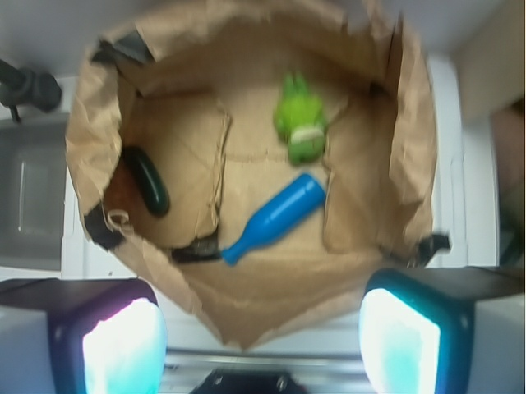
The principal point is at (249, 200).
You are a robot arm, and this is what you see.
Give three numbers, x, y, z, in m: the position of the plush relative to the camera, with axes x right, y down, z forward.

0.047, -0.072, 0.248

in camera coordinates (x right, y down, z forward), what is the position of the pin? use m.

0.023, 0.016, 0.247

